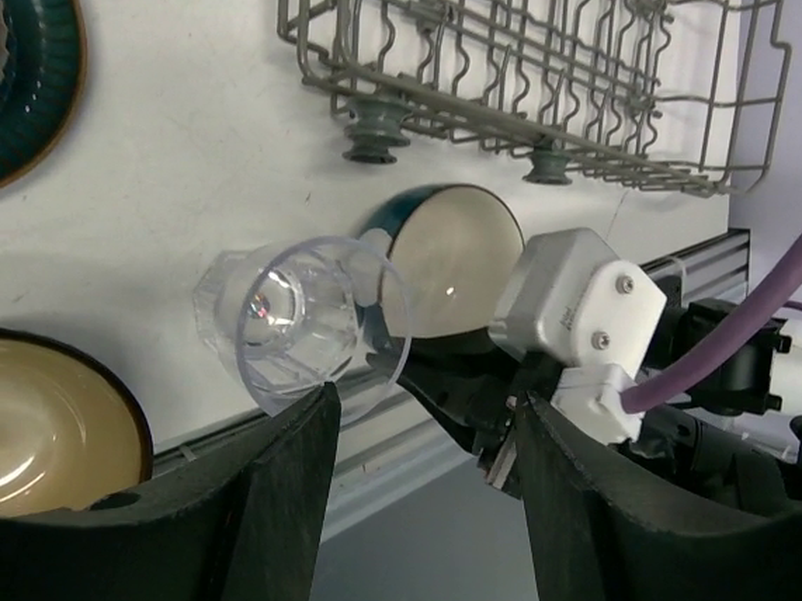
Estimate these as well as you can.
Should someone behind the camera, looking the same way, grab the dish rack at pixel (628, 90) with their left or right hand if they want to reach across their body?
left
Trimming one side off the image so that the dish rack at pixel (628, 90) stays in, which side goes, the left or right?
left
